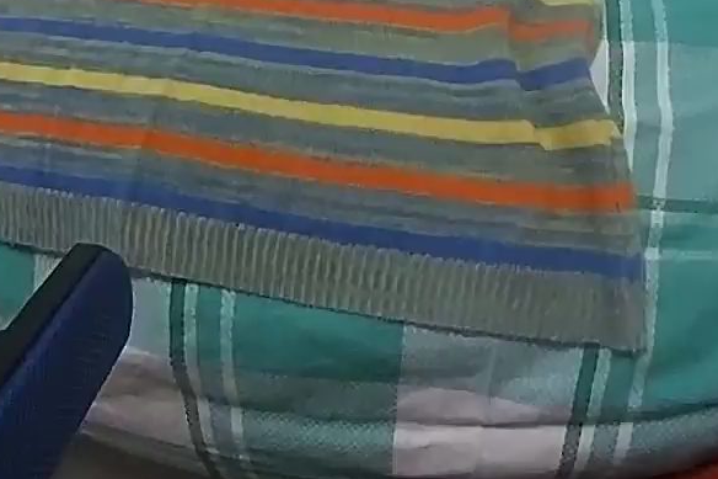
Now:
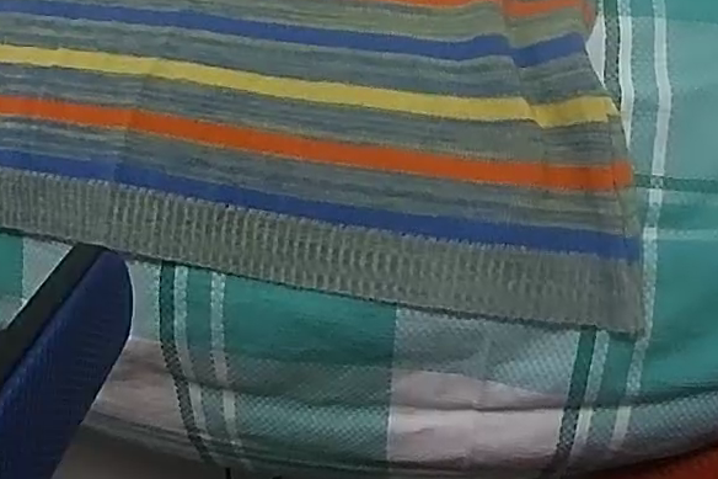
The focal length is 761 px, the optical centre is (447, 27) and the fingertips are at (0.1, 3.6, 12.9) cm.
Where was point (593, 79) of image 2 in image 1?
[596, 102]
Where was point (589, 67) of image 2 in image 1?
[593, 90]
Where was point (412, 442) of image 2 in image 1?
[417, 457]
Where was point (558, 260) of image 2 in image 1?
[561, 279]
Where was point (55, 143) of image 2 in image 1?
[69, 161]
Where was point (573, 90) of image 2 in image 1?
[577, 113]
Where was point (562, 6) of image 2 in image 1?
[566, 31]
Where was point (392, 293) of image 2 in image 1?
[400, 311]
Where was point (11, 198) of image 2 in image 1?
[24, 215]
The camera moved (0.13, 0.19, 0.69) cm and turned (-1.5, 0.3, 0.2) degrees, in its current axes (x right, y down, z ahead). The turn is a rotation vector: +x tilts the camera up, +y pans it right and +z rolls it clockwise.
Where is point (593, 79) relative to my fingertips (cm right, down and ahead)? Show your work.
Match in image 1: (596, 102)
Lens distortion: small
With the camera's turn undone = (596, 102) rotated by (1.5, -0.3, -0.2) degrees = (592, 81)
Disparity in y = 81 - 79 = 2 px, too small to triangulate
Depth by eye ≈ 29.6 cm
Right of the camera = (x - centre x) * depth / focal length = (593 - 447) * 29.6 / 761 = 5.7 cm
Down from the camera = (y - centre y) * depth / focal length = (79 - 27) * 29.6 / 761 = 2.0 cm
From the fingertips = (right, down, depth) - fingertips = (5.7, 2.0, 29.6) - (0.1, 3.6, 12.9) = (5.6, -1.6, 16.7) cm
Would closing now pinch that exact spot? no
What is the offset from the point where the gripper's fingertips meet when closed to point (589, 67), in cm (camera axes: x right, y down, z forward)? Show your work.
Match in image 1: (593, 90)
Lens distortion: small
With the camera's turn undone = (593, 90) rotated by (1.5, -0.3, -0.2) degrees = (589, 69)
Disparity in y = 69 - 67 = 2 px, too small to triangulate
Depth by eye ≈ 29.9 cm
Right of the camera = (x - centre x) * depth / focal length = (589 - 447) * 29.9 / 761 = 5.6 cm
Down from the camera = (y - centre y) * depth / focal length = (67 - 27) * 29.9 / 761 = 1.6 cm
From the fingertips = (right, down, depth) - fingertips = (5.6, 1.6, 29.9) - (0.1, 3.6, 12.9) = (5.5, -2.0, 17.0) cm
Would closing now pinch that exact spot? no
